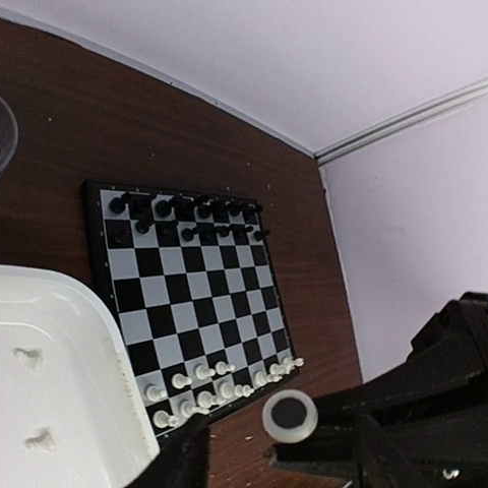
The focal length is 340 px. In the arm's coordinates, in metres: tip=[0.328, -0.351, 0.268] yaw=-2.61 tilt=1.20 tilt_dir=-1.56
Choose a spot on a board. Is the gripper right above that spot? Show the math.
Board: pixel (193, 302)
Spot straight below the gripper: (282, 430)
Offset right in the image ≈ 0.136 m (as if seen from straight overhead; perspective puts the point's pixel left of the landing spot)
Offset up in the image ≈ 0.139 m
Image right, in the arm's axes = (cos(yaw), sin(yaw)) = (cos(-2.61), sin(-2.61)) = (-0.862, -0.507)
Image up, in the arm's axes = (-sin(yaw), cos(yaw)) = (0.507, -0.862)
Move = offset right × image right + offset up × image up = 0.136 × (-0.862, -0.507) + 0.139 × (0.507, -0.862) = (-0.047, -0.189) m
Target = tip + move = (0.328, -0.351) + (-0.047, -0.189) = (0.281, -0.540) m
Length of the move = √((-0.047)² + (-0.189)²) = 0.195 m
Lined up (within 0.02 m)? 0.195 ≥ 0.02, so no
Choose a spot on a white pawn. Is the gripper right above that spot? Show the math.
White pawn: pixel (180, 381)
Spot straight below the gripper: (282, 430)
Offset right in the image ≈ 0.127 m (as if seen from straight overhead; perspective puts the point's pixel left of the landing spot)
Offset up in the image ≈ 0.046 m
Image right, in the arm's axes = (cos(yaw), sin(yaw)) = (cos(-2.61), sin(-2.61)) = (-0.862, -0.507)
Image up, in the arm's axes = (-sin(yaw), cos(yaw)) = (0.507, -0.862)
Move = offset right × image right + offset up × image up = 0.127 × (-0.862, -0.507) + 0.046 × (0.507, -0.862) = (-0.086, -0.104) m
Target = tip + move = (0.328, -0.351) + (-0.086, -0.104) = (0.242, -0.455) m
Length of the move = √((-0.086)² + (-0.104)²) = 0.135 m
Lined up (within 0.02 m)? 0.135 ≥ 0.02, so no
